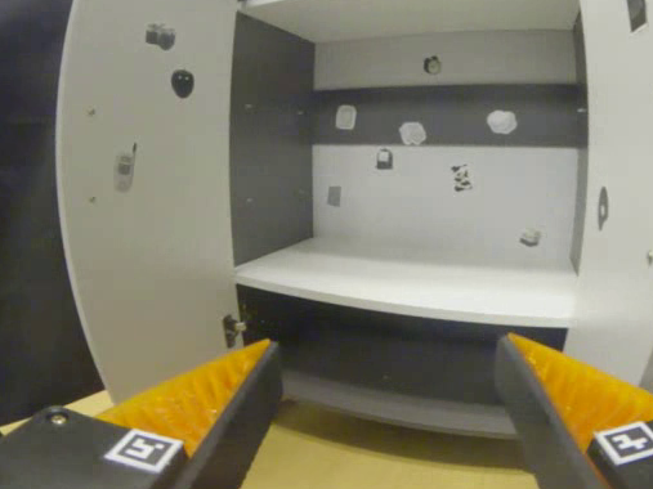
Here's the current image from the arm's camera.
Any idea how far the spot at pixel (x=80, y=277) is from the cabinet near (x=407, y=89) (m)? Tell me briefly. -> About 0.613 m apart.
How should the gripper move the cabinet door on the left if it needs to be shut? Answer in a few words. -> Push it gently around its hinge.
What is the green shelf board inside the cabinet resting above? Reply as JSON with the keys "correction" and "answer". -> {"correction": "The shelf board is white, not green.", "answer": "a dark, empty-looking lower compartment"}
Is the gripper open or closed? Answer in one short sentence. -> The gripper is open.
